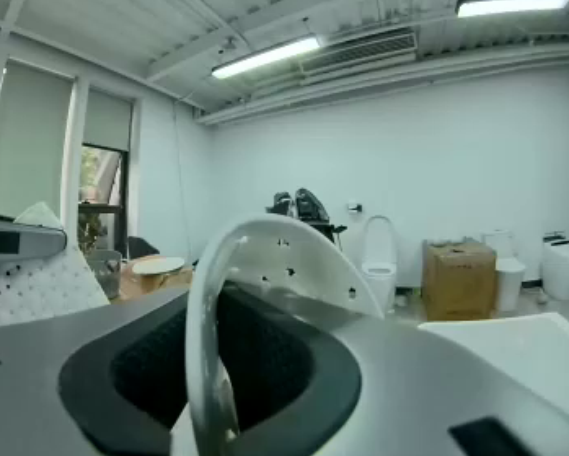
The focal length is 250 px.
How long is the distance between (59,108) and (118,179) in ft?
3.924

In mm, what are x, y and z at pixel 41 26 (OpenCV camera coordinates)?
(-2204, -1797, 1039)

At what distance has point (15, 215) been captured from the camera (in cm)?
148.8

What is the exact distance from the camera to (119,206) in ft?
8.959

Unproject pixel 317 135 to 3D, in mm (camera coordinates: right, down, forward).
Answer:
(491, -1246, 3318)

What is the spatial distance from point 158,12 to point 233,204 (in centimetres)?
289.6

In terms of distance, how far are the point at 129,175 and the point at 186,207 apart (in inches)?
40.61

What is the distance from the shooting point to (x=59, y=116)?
5.602 ft

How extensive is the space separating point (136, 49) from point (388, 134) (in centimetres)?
328.6

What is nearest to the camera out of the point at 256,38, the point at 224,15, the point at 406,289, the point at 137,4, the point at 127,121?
the point at 137,4

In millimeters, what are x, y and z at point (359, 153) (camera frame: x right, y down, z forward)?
(1004, -920, 3170)

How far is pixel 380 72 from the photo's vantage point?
2.524 meters

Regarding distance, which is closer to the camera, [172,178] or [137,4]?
[137,4]

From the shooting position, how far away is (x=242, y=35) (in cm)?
179.2

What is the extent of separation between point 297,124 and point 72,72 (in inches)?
119.68

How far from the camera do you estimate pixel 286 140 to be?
347.2 cm

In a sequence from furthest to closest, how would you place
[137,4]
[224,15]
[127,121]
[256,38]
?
[127,121] > [256,38] > [224,15] > [137,4]

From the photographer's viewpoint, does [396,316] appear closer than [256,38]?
No

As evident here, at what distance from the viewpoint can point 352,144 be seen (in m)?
3.175

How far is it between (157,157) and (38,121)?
159.2cm

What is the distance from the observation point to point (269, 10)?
165.5cm

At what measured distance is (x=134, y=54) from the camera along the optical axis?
2.004m

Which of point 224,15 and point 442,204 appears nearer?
point 224,15
